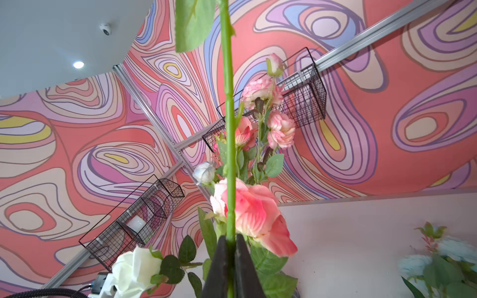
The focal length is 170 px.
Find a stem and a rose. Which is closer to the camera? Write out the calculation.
Stem: at (231, 201), depth ≈ 9.2 cm
Rose: at (280, 135), depth ≈ 29.0 cm
Compare the depths: 9.2 < 29.0
Answer: stem
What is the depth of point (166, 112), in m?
0.897
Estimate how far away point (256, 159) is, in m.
0.345
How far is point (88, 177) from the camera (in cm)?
68.7
